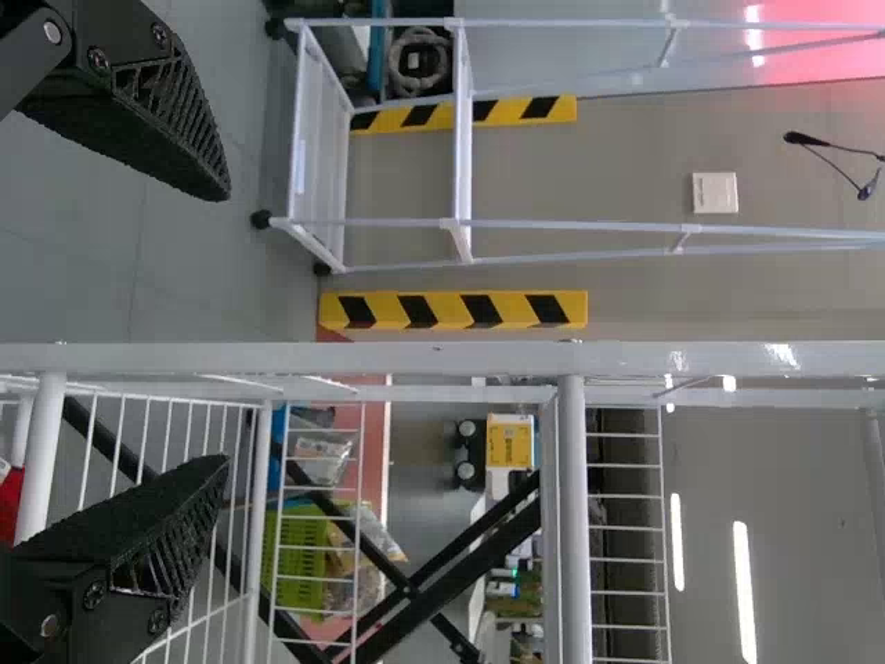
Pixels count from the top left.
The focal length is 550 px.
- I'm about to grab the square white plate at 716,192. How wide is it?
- 0.13 meters
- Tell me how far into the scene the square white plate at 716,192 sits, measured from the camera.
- 1.52 meters
